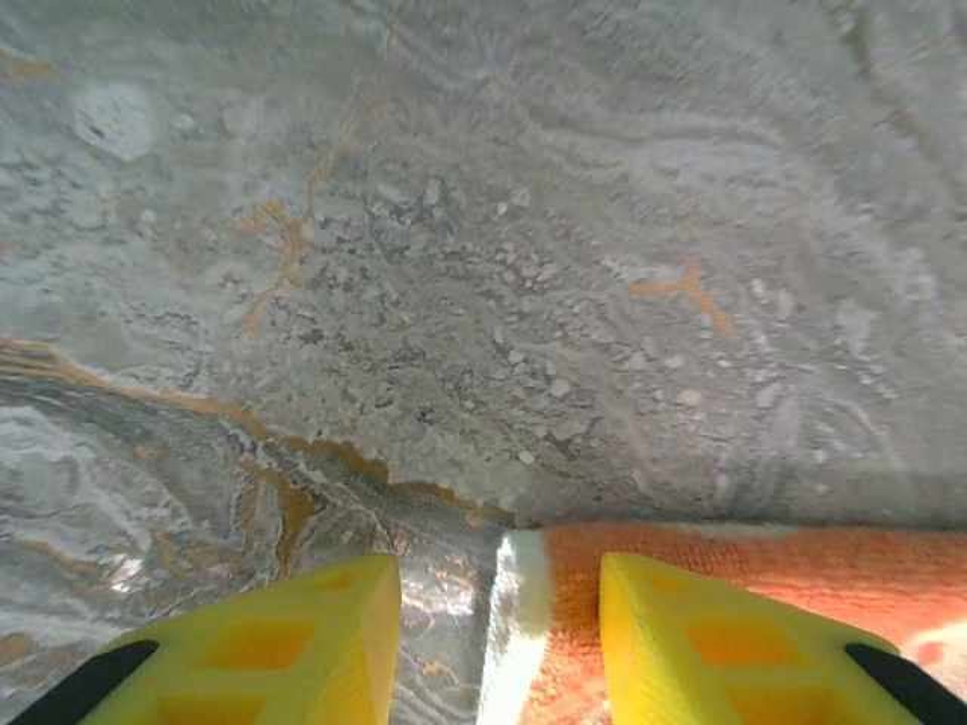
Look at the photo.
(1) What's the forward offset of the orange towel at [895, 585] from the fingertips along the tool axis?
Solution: 1.2 cm
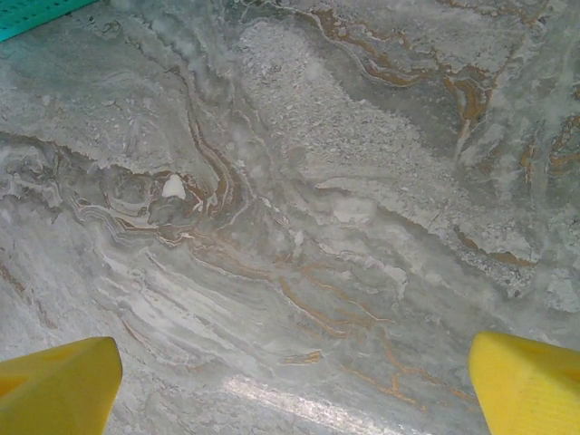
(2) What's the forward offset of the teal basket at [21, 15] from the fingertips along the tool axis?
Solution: 29.0 cm
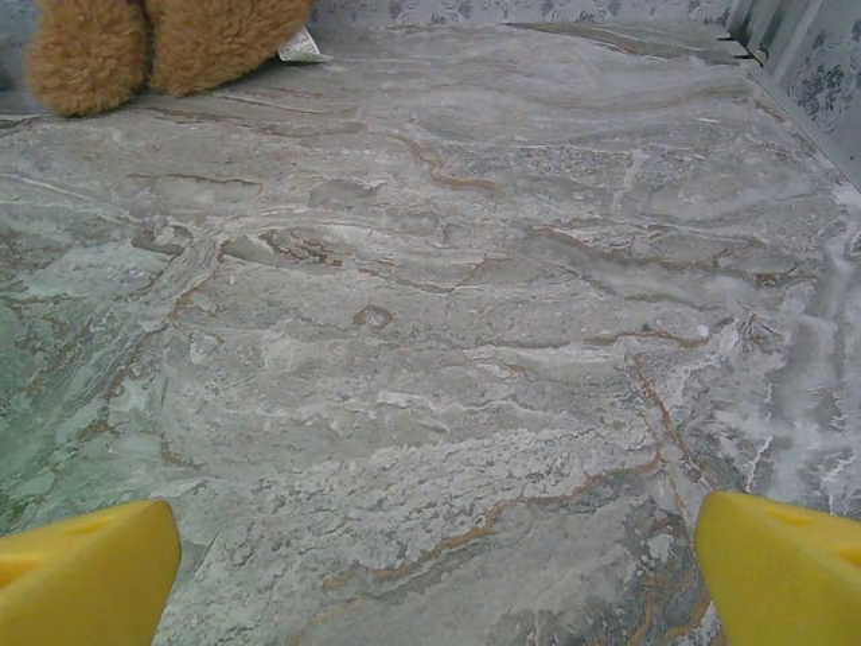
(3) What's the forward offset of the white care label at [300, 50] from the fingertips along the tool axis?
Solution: 28.5 cm
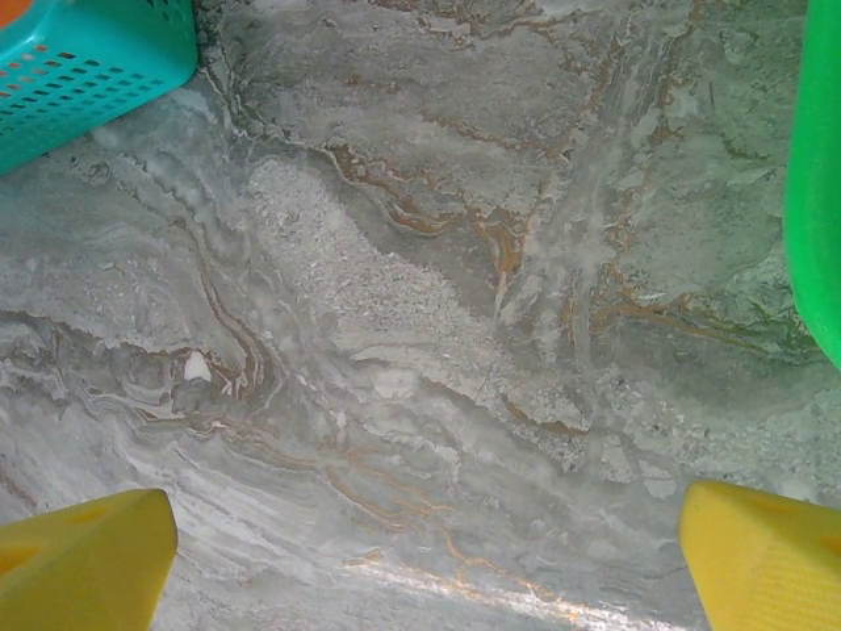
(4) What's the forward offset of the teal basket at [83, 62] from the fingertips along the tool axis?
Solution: 21.5 cm
